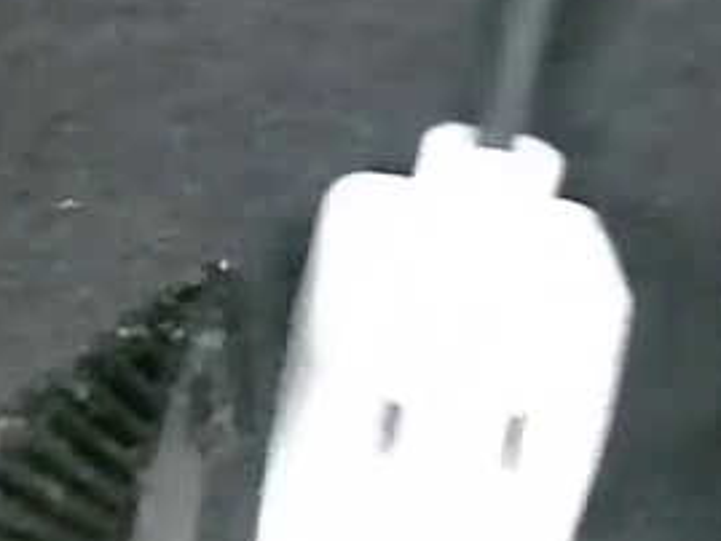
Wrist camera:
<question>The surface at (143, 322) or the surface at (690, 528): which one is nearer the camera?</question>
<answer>the surface at (143, 322)</answer>
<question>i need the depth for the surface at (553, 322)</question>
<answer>about 11.7cm</answer>
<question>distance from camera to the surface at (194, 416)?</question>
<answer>about 11.5cm</answer>
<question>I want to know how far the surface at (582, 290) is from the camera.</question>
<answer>about 11.9cm</answer>
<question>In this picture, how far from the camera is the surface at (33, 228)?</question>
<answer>about 12.2cm</answer>
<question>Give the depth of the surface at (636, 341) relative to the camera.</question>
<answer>about 13.1cm</answer>
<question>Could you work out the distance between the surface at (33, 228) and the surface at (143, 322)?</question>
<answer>about 1.6cm</answer>
